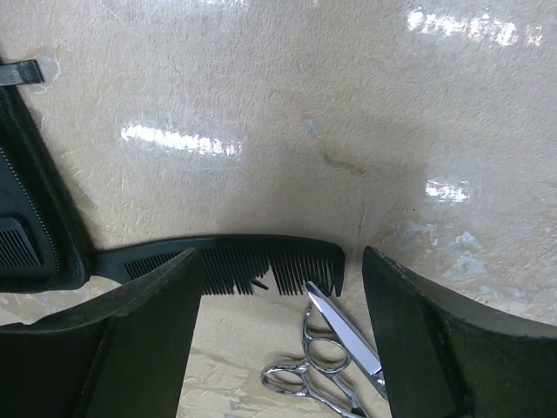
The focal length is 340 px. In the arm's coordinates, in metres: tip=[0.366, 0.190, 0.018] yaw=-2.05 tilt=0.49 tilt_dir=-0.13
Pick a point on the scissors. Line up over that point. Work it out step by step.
Scissors: pixel (270, 374)
Going straight down, the gripper lands at: (285, 247)
Gap right in the picture ≈ -0.010 m
Gap up in the picture ≈ -0.090 m
Picture right, in the arm's axes = (cos(yaw), sin(yaw)) = (cos(-2.05), sin(-2.05)) = (-0.461, -0.887)
Picture up, in the arm's axes = (-sin(yaw), cos(yaw)) = (0.887, -0.461)
Move = gap right × picture right + gap up × picture up = -0.010 × (-0.461, -0.887) + (-0.090) × (0.887, -0.461) = (-0.075, 0.050) m
New position = tip + move = (0.366, 0.190) + (-0.075, 0.050) = (0.291, 0.240) m
Distance to move = √((-0.075)² + 0.050²) = 0.090 m
Already lined up (within 0.02 m)? 0.090 ≥ 0.02, so no
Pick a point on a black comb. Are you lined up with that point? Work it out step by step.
Black comb: pixel (238, 260)
Going straight down, the gripper lands at: (285, 247)
Gap right in the picture ≈ -0.022 m
Gap up in the picture ≈ -0.009 m
Picture right, in the arm's axes = (cos(yaw), sin(yaw)) = (cos(-2.05), sin(-2.05)) = (-0.461, -0.887)
Picture up, in the arm's axes = (-sin(yaw), cos(yaw)) = (0.887, -0.461)
Move = gap right × picture right + gap up × picture up = -0.022 × (-0.461, -0.887) + (-0.009) × (0.887, -0.461) = (0.002, 0.024) m
New position = tip + move = (0.366, 0.190) + (0.002, 0.024) = (0.368, 0.214) m
Distance to move = √(0.002² + 0.024²) = 0.024 m
Lined up (within 0.02 m)? 0.024 ≥ 0.02, so no
